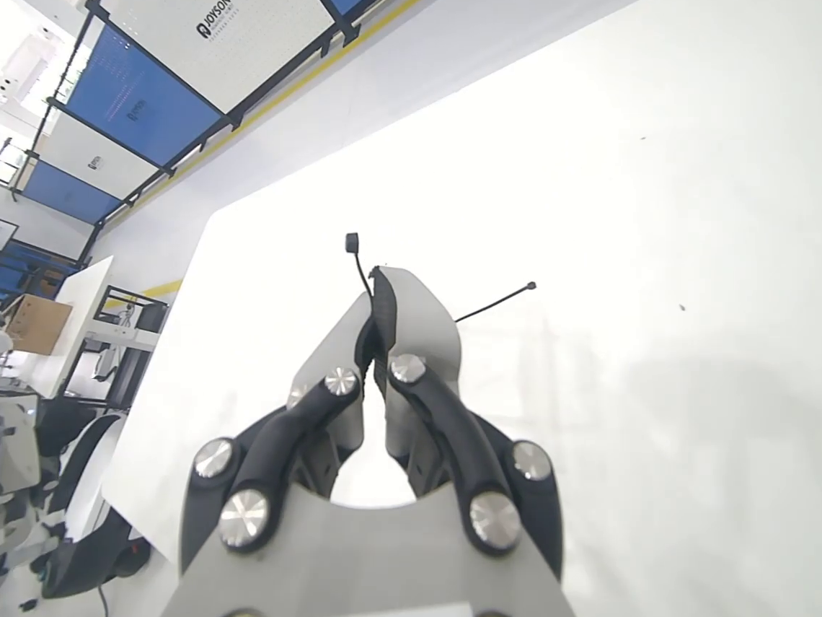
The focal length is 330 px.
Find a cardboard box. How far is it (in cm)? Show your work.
Location: (38, 320)
Endpoints: (27, 352), (43, 298)
Size in the image = √((43 - 27)² + (352 - 298)²) = 56 px
Actual size ≈ 21.6 cm
Distance = focal length · actual size / size in the image = 330 · 21.6 / 56 = 127.3 cm
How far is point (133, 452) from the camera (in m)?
0.547
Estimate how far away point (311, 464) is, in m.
0.074
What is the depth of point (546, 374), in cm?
23.0
